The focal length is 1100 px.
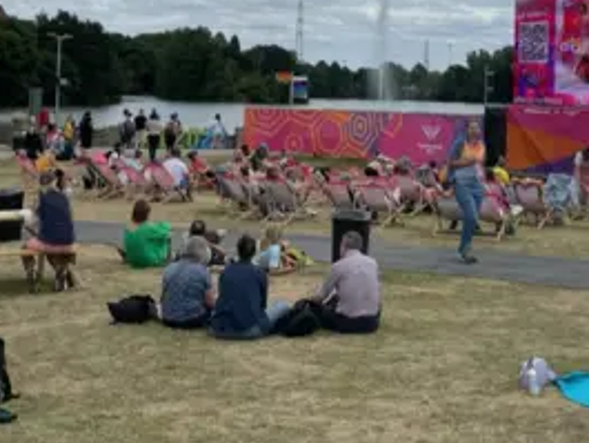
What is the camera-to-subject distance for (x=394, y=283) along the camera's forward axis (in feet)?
44.2

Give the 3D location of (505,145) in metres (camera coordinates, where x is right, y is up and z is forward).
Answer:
(5.87, 2.10, 30.17)

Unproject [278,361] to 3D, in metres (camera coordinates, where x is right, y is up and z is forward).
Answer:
(-0.12, -1.18, 9.38)

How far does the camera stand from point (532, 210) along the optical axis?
2003 centimetres

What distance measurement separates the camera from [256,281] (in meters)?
10.4

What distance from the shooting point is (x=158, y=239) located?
15122mm

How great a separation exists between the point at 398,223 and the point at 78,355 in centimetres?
1112

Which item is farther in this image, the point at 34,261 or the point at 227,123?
the point at 227,123

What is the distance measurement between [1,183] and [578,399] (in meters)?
23.4

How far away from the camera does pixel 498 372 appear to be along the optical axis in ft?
29.3

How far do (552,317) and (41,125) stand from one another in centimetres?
3280

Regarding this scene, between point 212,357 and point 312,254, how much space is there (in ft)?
22.4

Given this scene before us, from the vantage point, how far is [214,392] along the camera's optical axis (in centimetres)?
838

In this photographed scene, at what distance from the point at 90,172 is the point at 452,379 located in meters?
19.2

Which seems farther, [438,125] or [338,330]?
[438,125]

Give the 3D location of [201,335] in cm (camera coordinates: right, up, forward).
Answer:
(-86, -106, 1048)

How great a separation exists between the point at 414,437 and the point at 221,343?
3.29 metres

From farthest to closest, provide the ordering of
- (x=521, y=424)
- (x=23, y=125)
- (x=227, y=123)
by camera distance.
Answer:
(x=227, y=123)
(x=23, y=125)
(x=521, y=424)

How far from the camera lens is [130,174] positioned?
24.7 meters

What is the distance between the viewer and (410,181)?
68.6 ft

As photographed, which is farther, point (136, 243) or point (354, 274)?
point (136, 243)

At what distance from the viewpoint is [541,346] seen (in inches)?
390

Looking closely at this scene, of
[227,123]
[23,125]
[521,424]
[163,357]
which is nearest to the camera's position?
[521,424]
